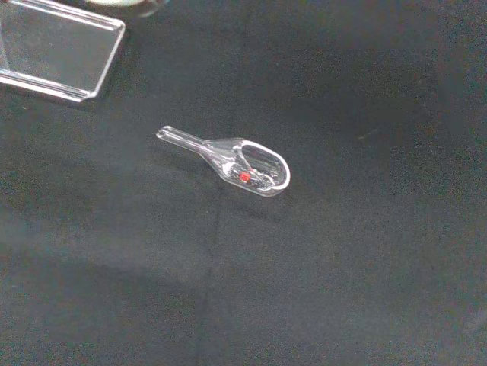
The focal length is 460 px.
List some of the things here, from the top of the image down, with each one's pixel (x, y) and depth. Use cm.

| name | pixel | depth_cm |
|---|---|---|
| clear plastic tray | [49, 47] | 39.3 |
| clear glass scoop | [249, 165] | 36.8 |

